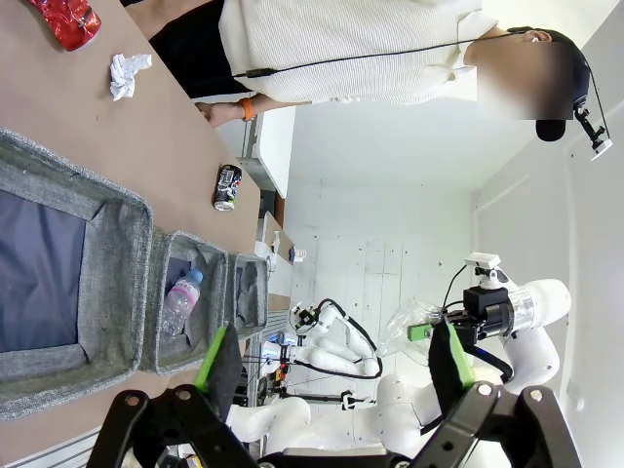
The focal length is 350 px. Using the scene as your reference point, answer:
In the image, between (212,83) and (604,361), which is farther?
(604,361)

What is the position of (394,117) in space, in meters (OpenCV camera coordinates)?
(0.635, -0.986, 2.699)

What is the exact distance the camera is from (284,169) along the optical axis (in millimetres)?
1700

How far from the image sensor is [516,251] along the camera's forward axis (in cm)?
274.8

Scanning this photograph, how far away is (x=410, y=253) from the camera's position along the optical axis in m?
3.766

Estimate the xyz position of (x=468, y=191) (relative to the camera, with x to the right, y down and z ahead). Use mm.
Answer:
(1767, -556, 3820)

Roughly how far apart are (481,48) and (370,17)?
0.235m

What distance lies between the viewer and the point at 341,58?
64.9cm

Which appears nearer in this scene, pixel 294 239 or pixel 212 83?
pixel 212 83

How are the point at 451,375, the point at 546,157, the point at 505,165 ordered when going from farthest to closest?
1. the point at 505,165
2. the point at 546,157
3. the point at 451,375

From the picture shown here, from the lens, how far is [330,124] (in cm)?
291.3

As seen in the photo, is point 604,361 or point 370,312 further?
point 370,312

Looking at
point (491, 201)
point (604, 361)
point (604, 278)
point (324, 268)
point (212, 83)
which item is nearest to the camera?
point (212, 83)

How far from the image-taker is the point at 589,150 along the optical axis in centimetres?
174.1

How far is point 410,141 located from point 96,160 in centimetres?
295.6

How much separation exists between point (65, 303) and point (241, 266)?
70.2 cm

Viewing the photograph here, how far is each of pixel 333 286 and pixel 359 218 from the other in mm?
790

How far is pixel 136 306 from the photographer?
1.326 ft

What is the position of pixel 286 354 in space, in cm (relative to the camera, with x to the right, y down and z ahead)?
(-19.0, 73.7, 219.4)

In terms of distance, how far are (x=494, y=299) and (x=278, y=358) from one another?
1816 millimetres

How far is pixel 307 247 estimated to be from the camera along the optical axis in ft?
12.728

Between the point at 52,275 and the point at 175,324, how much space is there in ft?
0.976

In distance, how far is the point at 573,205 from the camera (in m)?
1.927
